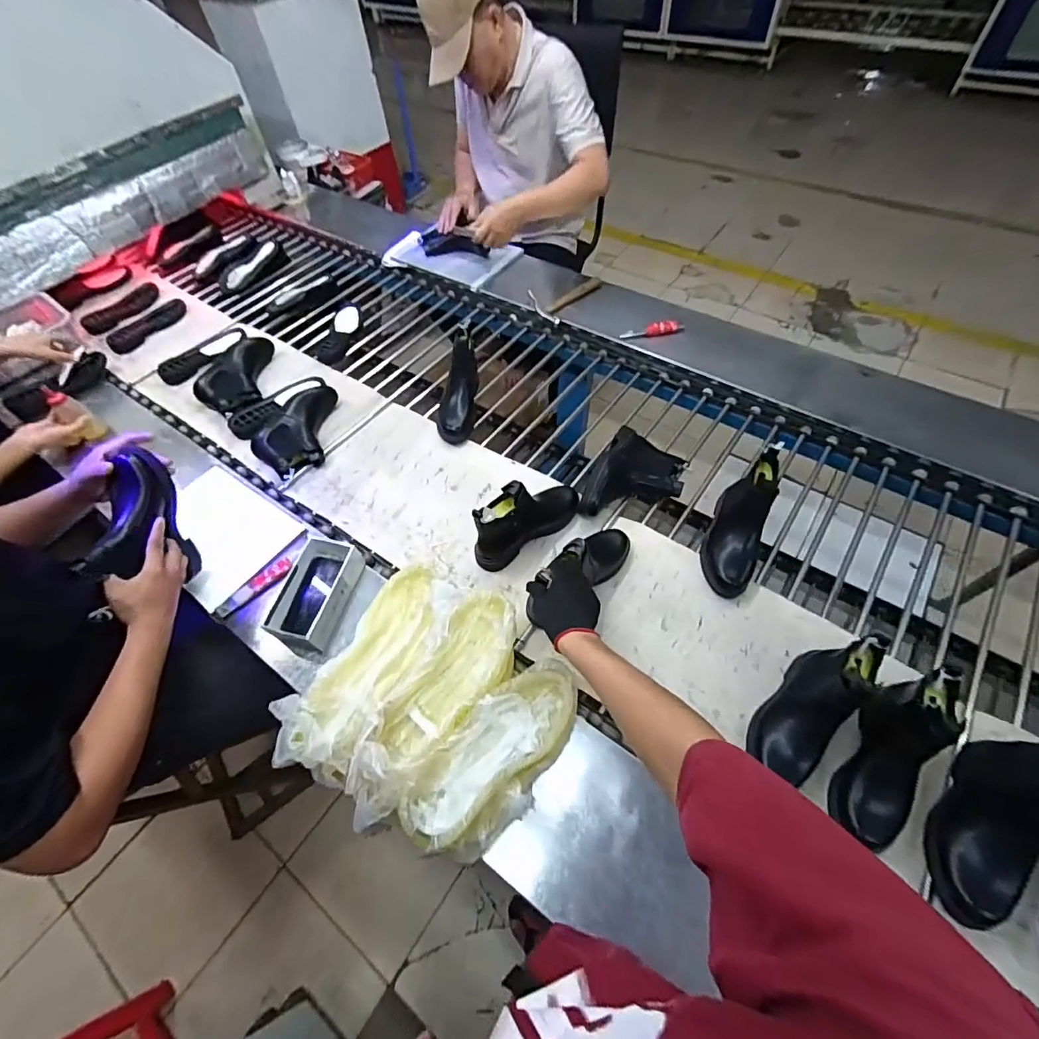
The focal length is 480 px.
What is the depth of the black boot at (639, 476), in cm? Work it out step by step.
Edge pixels: (581, 484), (683, 484)
Actual size parallel to the image plane ~ 21.1 cm
Apparent size = 683 - 581 = 102 px
Depth = focal length * actual size / apparent size = 480 * 21.1 / 102 = 99.3 cm
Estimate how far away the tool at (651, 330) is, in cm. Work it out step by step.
Edge pixels: (619, 336), (683, 326)
Actual size parallel to the image plane ~ 17.4 cm
Apparent size = sqrt((683 - 619)**2 + (336 - 326)**2) = 65 px
Depth = focal length * actual size / apparent size = 480 * 17.4 / 65 = 128.5 cm
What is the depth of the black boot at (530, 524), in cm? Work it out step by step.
Edge pixels: (476, 562), (577, 492)
Actual size parallel to the image plane ~ 22.9 cm
Apparent size = sqrt((577 - 476)**2 + (562 - 492)**2) = 123 px
Depth = focal length * actual size / apparent size = 480 * 22.9 / 123 = 89.4 cm
